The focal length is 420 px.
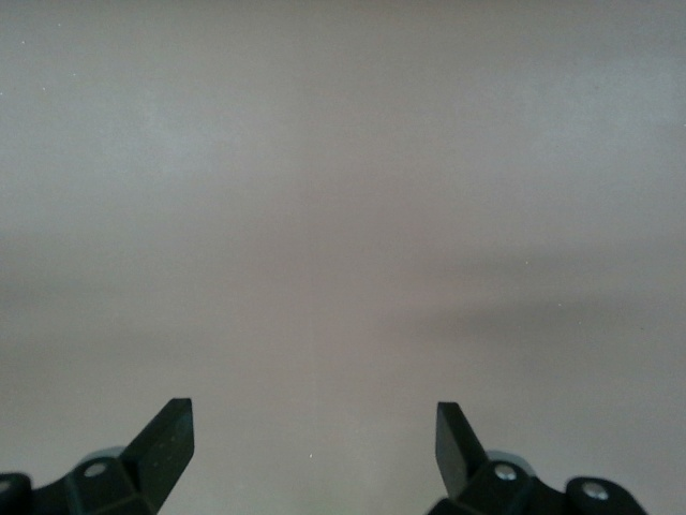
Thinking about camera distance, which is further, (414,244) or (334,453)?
(334,453)

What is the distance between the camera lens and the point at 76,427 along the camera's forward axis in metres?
0.622

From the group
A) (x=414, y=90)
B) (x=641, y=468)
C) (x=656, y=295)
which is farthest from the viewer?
(x=641, y=468)

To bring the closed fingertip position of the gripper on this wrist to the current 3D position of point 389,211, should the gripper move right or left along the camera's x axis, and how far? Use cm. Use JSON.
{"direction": "right", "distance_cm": 7.0}

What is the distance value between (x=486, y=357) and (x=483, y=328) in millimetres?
44

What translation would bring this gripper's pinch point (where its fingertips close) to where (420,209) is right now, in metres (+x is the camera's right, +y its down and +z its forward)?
(0.111, -0.126, 0.394)

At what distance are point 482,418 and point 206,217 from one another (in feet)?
1.622

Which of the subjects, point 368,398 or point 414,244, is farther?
point 368,398

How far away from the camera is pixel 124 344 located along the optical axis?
1.957 feet

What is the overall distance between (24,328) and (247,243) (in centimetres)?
35.2

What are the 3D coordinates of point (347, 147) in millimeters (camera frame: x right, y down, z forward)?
(3, -146, 542)

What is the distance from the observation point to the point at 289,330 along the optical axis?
0.591 m

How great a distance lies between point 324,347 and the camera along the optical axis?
595 millimetres

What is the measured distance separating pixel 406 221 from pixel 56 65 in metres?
0.494

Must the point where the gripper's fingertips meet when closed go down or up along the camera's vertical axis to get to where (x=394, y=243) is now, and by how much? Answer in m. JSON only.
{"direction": "up", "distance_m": 0.082}

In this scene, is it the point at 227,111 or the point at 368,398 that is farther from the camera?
the point at 368,398

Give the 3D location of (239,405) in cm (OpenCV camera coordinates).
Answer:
(-15.8, 21.6, 61.4)

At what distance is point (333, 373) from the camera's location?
603mm

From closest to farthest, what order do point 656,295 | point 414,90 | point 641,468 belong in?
point 414,90, point 656,295, point 641,468

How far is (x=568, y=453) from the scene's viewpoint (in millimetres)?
625

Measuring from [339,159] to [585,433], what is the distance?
1.789 feet

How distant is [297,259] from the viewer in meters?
0.570

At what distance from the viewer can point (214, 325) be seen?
0.590 metres

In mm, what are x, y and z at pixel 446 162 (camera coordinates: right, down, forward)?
(132, -127, 546)

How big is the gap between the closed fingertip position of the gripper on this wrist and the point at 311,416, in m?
0.487

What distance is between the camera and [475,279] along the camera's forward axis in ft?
1.888

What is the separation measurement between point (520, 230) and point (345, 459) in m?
0.424
